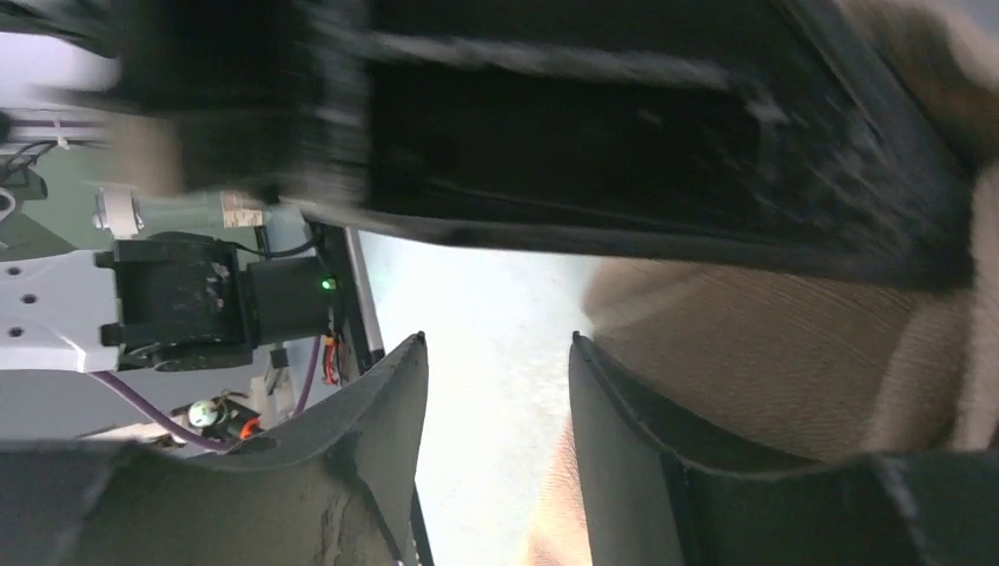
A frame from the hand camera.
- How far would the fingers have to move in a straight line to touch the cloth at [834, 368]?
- It's 8.5 centimeters.
